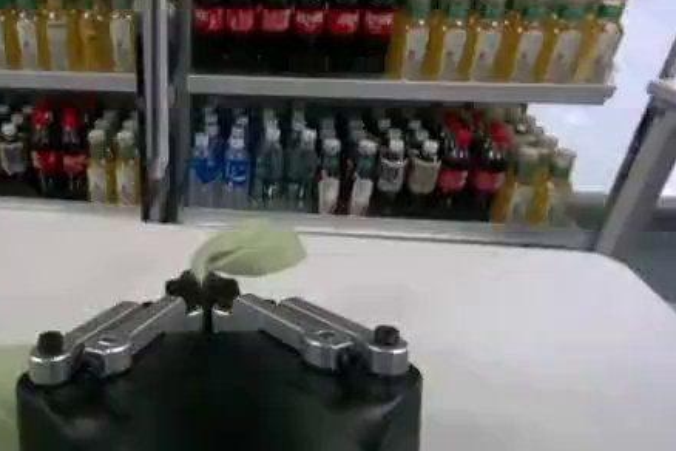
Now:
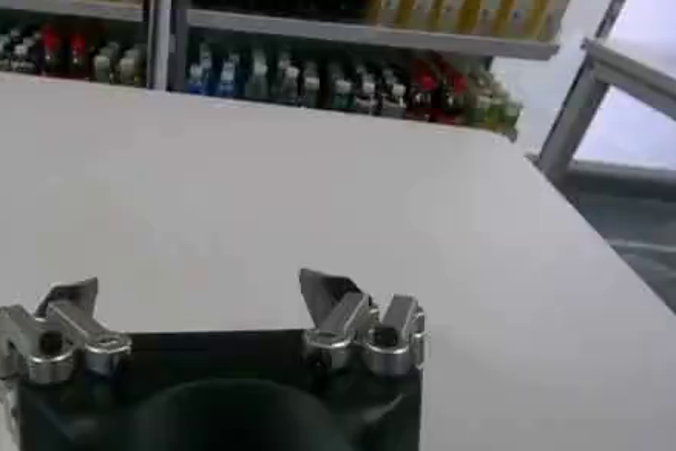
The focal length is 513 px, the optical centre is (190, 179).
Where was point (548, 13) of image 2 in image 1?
[598, 52]
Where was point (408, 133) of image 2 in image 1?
[487, 265]
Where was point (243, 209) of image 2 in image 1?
out of view
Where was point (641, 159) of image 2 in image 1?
out of view
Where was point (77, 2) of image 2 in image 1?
[66, 75]
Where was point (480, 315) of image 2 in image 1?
out of view
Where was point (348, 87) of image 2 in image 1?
[372, 147]
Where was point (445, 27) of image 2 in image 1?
[479, 75]
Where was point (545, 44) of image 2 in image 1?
[598, 86]
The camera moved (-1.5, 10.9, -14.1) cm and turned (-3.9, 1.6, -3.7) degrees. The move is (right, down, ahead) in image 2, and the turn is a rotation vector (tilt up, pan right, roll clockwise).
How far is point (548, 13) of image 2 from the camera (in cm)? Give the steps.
In image 1: (598, 52)
Lens distortion: small
With the camera's turn undone = (598, 52) rotated by (3.9, -1.6, 3.7) degrees = (590, 44)
Disparity in x = 590 - 548 = 42 px
Pixels from centre = 590 - 190 = 400 px
Depth = (focal length × move right - pixels from centre × move ahead) / disparity = (513 × (-1.5) - 400 × (-14.1)) / 42 = (-769.5 - (-5640)) / 42 = 4870.5 / 42 = 116.0 cm
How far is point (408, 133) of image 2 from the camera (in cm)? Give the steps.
In image 1: (487, 265)
Lens distortion: small
With the camera's turn undone = (487, 265) rotated by (3.9, -1.6, 3.7) degrees = (460, 246)
Disparity in y = 246 - 133 = 113 px
Pixels from centre = 246 - 179 = 67 px
Depth = (focal length × move down - pixels from centre × move ahead) / disparity = (513 × 10.9 - 67 × (-14.1)) / 113 = (5591.7 - (-944.7)) / 113 = 6536.4 / 113 = 57.8 cm
